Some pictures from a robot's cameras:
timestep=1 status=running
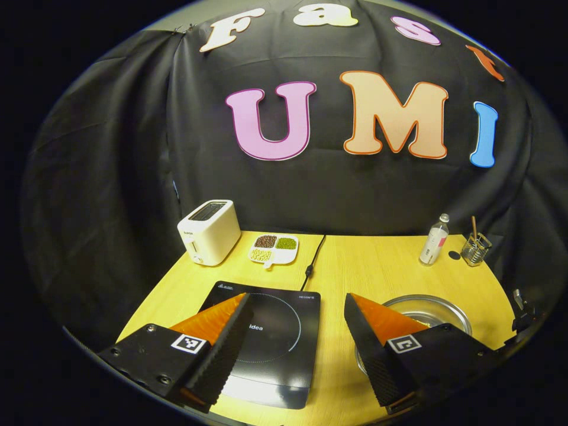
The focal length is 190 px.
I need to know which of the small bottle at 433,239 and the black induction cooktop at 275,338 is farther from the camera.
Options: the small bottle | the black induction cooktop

the small bottle

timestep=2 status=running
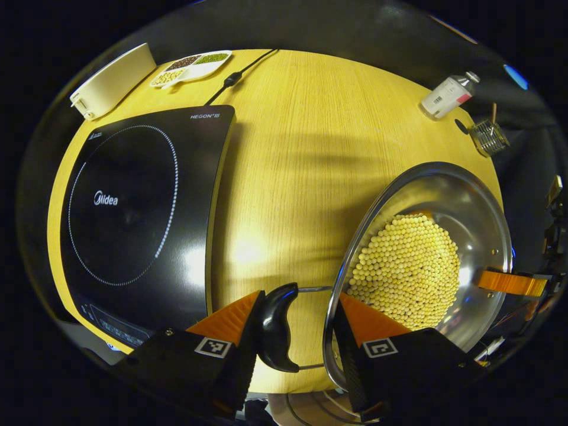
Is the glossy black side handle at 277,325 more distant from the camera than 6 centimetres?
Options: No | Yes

Yes

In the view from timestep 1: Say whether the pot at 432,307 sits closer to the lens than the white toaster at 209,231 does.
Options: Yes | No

Yes

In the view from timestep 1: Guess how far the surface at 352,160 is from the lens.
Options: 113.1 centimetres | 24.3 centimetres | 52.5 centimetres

52.5 centimetres

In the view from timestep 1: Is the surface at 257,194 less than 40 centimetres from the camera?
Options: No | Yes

No

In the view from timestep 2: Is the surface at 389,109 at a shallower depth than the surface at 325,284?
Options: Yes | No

No

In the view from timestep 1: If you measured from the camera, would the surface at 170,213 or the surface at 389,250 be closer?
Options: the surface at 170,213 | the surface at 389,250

the surface at 389,250

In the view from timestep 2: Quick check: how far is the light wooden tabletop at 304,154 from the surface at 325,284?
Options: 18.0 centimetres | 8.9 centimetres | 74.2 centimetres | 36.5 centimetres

18.0 centimetres

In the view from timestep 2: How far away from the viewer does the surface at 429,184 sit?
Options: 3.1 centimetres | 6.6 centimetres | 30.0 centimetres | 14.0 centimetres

14.0 centimetres

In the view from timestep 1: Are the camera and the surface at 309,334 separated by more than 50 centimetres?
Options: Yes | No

No

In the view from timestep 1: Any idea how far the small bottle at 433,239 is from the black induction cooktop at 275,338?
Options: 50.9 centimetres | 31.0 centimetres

50.9 centimetres

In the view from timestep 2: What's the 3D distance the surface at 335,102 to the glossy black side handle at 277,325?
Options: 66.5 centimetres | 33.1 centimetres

33.1 centimetres

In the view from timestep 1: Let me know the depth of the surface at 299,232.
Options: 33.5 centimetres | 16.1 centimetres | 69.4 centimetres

69.4 centimetres

